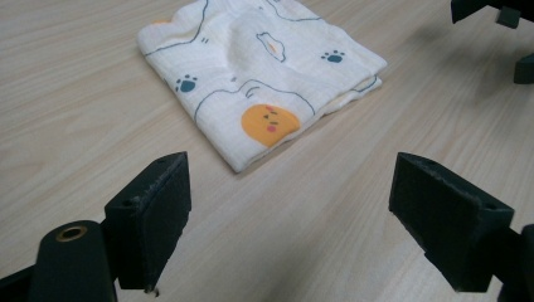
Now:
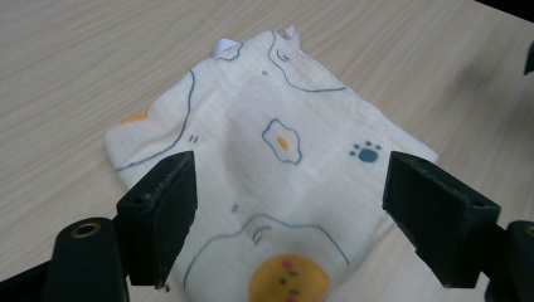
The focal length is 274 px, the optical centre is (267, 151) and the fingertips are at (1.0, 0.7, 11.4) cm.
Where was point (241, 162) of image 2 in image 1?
[239, 51]
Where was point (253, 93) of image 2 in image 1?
[251, 16]
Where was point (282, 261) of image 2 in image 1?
[267, 106]
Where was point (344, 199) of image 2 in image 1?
[315, 81]
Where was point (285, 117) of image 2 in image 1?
[274, 34]
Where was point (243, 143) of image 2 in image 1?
[242, 38]
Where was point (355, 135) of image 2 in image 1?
[326, 46]
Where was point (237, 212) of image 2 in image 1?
[235, 81]
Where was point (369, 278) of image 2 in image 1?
[331, 131]
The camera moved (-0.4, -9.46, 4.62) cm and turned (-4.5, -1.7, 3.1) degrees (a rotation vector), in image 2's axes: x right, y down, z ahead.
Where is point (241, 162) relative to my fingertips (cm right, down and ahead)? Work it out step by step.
Same point in image 1: (239, 51)
Lens distortion: small
With the camera's turn undone = (239, 51) rotated by (4.5, 1.7, -3.1) degrees = (240, 28)
Shift in y = 28 - 162 = -134 px
Pixels from centre = 28 - 151 = -123 px
Depth = (focal length × move down - pixels from centre × move ahead) / shift = (274 × (-9.46) - (-123) × 4.62) / (-134) = (-2592.04 - (-568.26)) / (-134) = -2023.78 / (-134) = 15.1 cm
Right of the camera = (x - centre x) × depth / focal length = (241 - 267) × 15.1 / 274 = -1.4 cm
Down from the camera = (y - centre y) × depth / focal length = (162 - 151) × 15.1 / 274 = 0.6 cm
From the fingertips = (right, down, depth) - fingertips = (-1.4, 0.6, 15.1) - (1.0, 0.7, 11.4) = (-2.4, -0.1, 3.7) cm
Would closing now pinch that exact spot? no
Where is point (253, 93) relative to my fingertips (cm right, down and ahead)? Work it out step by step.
Same point in image 1: (251, 16)
Lens distortion: small
With the camera's turn undone = (251, 16) rotated by (4.5, 1.7, -3.1) degrees = (250, -11)
Shift in y = -11 - 93 = -104 px
Pixels from centre = -11 - 151 = -162 px
Depth = (focal length × move down - pixels from centre × move ahead) / shift = (274 × (-9.46) - (-162) × 4.62) / (-104) = (-2592.04 - (-748.44)) / (-104) = -1843.6 / (-104) = 17.7 cm
Right of the camera = (x - centre x) × depth / focal length = (253 - 267) × 17.7 / 274 = -0.9 cm
Down from the camera = (y - centre y) × depth / focal length = (93 - 151) × 17.7 / 274 = -3.7 cm
From the fingertips = (right, down, depth) - fingertips = (-0.9, -3.7, 17.7) - (1.0, 0.7, 11.4) = (-1.9, -4.4, 6.3) cm
Would closing now pinch that exact spot? no
